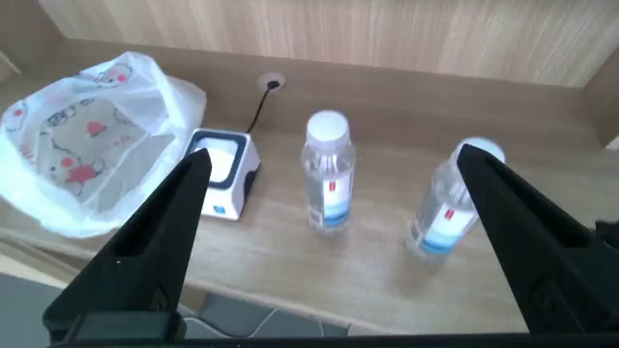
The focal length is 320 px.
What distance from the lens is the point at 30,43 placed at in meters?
0.69

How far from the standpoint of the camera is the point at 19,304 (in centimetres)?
106.0

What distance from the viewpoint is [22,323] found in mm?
1023

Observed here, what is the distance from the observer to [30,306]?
1.05 meters

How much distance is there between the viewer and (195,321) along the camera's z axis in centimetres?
99.2

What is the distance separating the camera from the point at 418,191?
0.45 metres

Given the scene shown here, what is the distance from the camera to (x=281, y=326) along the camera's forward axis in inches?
38.04
